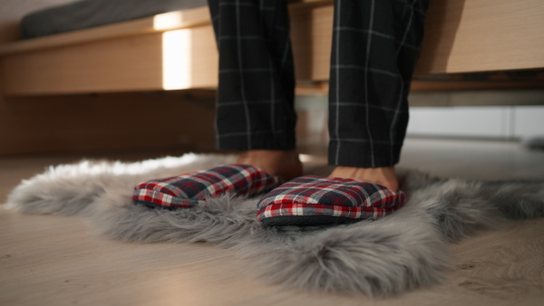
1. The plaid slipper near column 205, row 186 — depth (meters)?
1.080 meters, roughly.
